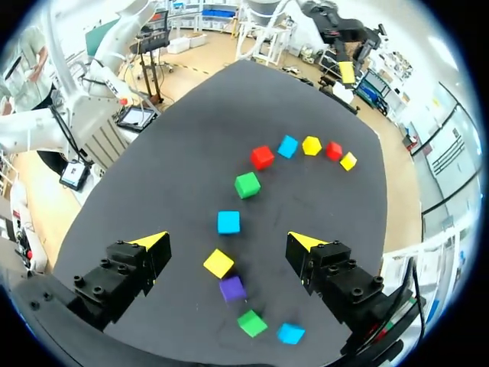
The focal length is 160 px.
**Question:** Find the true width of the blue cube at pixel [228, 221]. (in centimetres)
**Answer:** 3.3 cm

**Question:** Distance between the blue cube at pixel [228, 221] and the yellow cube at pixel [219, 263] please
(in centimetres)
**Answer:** 6.2 cm

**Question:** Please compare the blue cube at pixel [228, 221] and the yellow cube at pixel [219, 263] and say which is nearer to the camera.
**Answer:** the yellow cube

